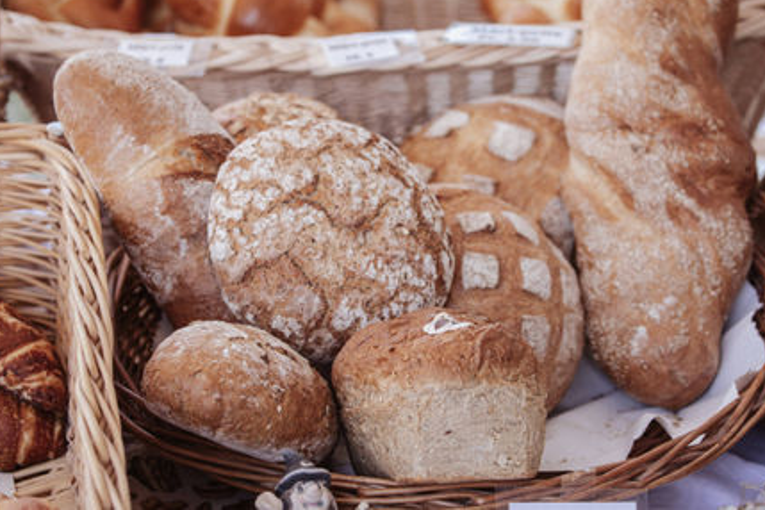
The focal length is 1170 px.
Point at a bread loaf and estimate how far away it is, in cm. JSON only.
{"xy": [150, 170], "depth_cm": 101.3}
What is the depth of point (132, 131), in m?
1.018
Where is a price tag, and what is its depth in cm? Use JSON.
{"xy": [510, 34], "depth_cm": 132.8}
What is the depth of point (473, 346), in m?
0.888
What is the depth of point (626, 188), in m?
1.130
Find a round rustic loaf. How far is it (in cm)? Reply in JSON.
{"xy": [325, 234], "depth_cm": 98.0}
